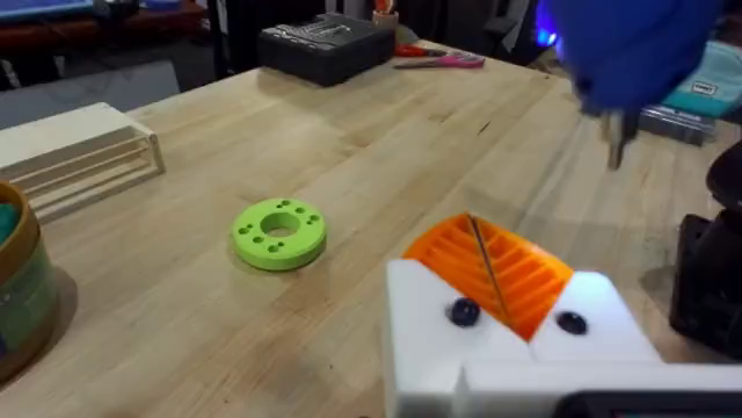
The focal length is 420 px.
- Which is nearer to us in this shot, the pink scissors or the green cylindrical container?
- the green cylindrical container
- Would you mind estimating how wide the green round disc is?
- 9 centimeters
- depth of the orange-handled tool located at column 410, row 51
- 88 centimeters
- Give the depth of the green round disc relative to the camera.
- 42 centimeters
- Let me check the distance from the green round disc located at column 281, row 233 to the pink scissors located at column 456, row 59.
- 62 centimeters
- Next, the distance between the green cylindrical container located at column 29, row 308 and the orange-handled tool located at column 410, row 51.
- 79 centimeters
